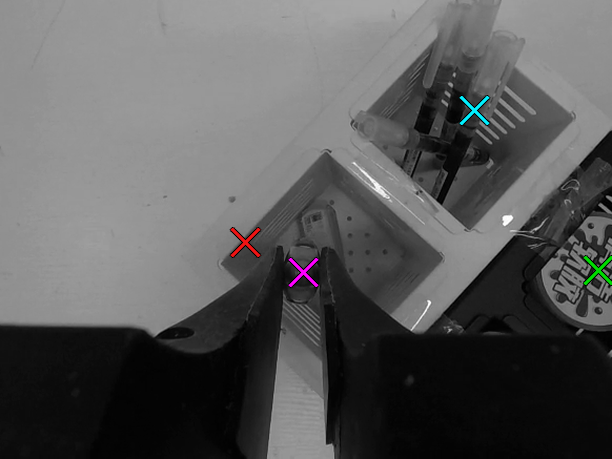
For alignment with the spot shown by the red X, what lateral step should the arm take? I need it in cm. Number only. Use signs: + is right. -3.0
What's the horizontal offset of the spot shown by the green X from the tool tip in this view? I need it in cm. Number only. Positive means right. +15.5
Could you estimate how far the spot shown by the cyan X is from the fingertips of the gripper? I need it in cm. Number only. 12.7
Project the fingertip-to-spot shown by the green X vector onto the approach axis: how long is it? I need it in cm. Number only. 3.3
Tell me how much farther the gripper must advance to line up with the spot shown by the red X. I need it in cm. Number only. 3.4
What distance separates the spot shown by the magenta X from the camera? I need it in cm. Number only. 14.0
